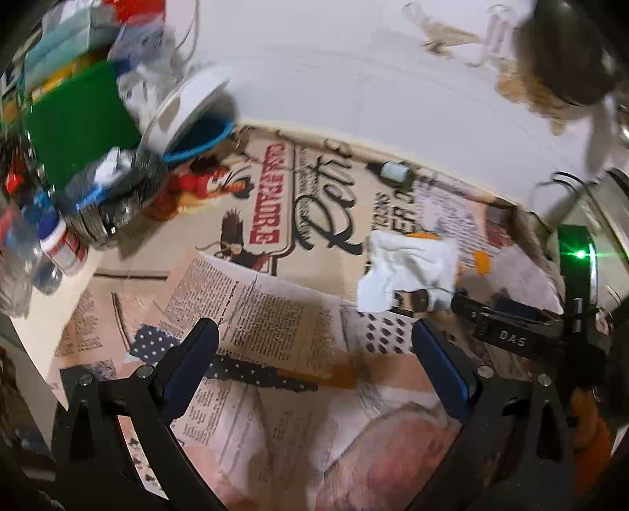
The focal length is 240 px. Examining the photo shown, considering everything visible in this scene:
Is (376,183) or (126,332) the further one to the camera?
(376,183)

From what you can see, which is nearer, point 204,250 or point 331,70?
point 204,250

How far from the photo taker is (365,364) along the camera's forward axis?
0.733 feet

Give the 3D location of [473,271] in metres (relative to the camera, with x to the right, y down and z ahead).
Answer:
(0.245, 0.028, 0.315)

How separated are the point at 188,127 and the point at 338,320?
362 millimetres

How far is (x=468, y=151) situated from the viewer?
35.8cm

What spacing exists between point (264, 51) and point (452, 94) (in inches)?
13.03

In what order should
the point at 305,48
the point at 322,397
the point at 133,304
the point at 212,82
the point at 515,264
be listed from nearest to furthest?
the point at 322,397
the point at 133,304
the point at 212,82
the point at 305,48
the point at 515,264

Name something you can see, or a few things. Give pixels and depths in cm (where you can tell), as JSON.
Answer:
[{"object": "blue bowl", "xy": [201, 147], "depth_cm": 32.7}, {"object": "green box", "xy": [79, 122]}, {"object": "dark pan", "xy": [566, 59]}, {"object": "tissue", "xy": [409, 271], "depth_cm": 26.1}]

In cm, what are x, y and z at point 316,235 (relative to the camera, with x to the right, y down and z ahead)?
(0.2, -2.3, 31.7)

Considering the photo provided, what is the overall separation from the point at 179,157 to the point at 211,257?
0.578 feet

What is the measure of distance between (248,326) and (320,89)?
1.271 ft

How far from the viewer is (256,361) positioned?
0.214 metres

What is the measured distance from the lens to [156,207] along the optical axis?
31.1 cm

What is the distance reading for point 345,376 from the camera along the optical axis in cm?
21.4

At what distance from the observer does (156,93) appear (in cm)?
23.9

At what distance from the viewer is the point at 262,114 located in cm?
41.0

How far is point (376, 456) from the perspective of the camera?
0.165m
